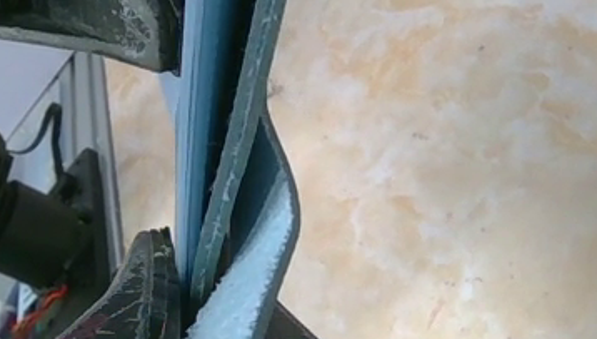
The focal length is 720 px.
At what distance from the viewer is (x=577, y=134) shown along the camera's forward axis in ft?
0.853

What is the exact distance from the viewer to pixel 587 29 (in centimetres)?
27.7

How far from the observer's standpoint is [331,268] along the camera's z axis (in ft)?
1.051

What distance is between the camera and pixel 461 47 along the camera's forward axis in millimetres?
323

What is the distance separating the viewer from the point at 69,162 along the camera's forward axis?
0.617 m

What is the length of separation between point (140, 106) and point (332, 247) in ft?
0.935

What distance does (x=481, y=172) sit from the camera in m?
0.284

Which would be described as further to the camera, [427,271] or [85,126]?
[85,126]

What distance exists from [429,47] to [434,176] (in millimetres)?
70

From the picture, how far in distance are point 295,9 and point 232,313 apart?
37.5 cm

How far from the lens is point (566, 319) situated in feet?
0.766

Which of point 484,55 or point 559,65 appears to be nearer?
point 559,65

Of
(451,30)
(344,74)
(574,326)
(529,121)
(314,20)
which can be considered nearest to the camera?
(574,326)

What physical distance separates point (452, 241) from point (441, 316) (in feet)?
0.095

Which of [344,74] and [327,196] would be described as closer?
[327,196]

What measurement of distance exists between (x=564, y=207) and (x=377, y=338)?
8.4cm

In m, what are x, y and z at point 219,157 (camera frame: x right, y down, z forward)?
(-0.012, -0.002, 0.103)

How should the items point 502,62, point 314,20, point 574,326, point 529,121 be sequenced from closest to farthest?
1. point 574,326
2. point 529,121
3. point 502,62
4. point 314,20

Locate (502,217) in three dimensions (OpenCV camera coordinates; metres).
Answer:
(0.072, 0.017, 0.267)

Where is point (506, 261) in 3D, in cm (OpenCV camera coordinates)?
(7.1, 3.1, 25.8)

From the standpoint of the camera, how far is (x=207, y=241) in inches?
4.09

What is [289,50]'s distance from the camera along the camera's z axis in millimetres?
429

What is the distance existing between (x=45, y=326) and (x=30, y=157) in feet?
0.874
